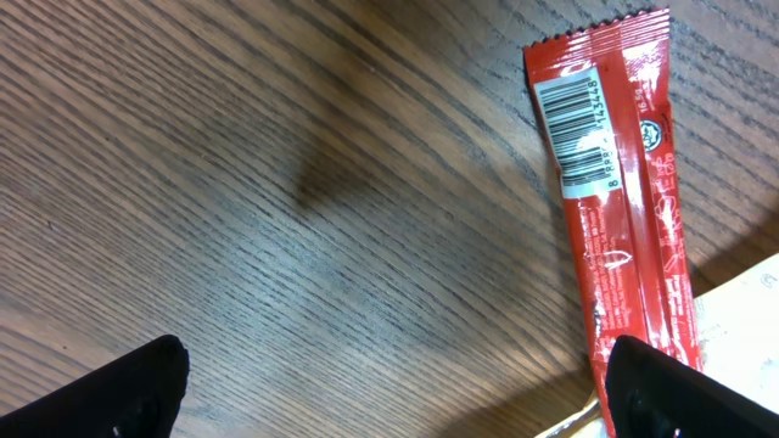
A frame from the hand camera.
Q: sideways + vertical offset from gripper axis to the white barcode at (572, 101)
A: It's 0.049 metres to the right and 0.055 metres up.
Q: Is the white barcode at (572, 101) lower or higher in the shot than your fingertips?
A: In the shot, the white barcode at (572, 101) appears higher than the fingertips.
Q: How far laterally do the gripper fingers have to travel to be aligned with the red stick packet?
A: I'd say 0.054 metres to the right.
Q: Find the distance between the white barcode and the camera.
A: The camera is 0.103 metres from the white barcode.
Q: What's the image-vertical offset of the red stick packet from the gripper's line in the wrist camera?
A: 0.062 metres up in the tool frame.
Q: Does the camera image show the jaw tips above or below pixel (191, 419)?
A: The jaw tips appear above pixel (191, 419) in the camera image.
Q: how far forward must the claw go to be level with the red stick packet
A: Looks like 0.036 metres.
